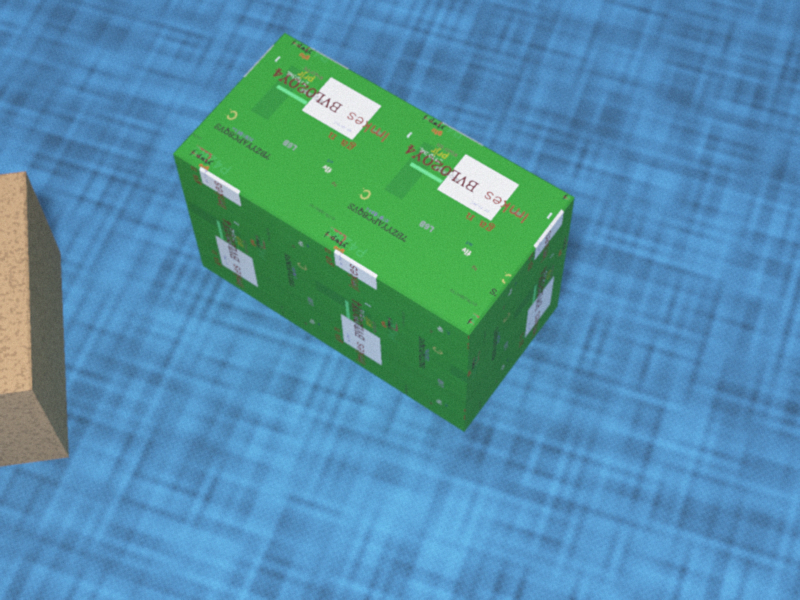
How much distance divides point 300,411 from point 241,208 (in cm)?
8.2

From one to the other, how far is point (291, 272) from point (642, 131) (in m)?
0.164

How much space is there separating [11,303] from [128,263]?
80 mm

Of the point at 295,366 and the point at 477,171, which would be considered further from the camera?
the point at 295,366

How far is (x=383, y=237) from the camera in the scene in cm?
48.9

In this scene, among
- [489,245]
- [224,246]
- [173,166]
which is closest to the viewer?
[489,245]

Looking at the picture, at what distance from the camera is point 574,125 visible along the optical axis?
60.2 cm

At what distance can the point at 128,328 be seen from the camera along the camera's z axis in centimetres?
56.3

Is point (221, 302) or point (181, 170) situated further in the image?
point (221, 302)

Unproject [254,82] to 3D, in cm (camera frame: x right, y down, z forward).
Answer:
(-5.0, -7.4, 51.9)

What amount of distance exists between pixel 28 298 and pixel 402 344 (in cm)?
12.5

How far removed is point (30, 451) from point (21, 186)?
9.2cm

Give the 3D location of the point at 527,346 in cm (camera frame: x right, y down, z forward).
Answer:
(4.7, 1.7, 55.5)

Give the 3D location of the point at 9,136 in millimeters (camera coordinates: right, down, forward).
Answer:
(-156, -65, 605)

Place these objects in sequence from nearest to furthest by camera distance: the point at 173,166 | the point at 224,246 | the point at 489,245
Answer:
the point at 489,245, the point at 224,246, the point at 173,166

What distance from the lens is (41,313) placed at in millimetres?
522

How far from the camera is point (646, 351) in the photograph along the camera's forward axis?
1.819 feet

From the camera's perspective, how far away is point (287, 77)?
520mm

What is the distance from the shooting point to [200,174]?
0.506m

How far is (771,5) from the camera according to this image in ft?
2.064

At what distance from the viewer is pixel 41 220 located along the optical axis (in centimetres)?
54.6

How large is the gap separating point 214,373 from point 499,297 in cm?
12.6

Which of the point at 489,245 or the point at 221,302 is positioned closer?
the point at 489,245
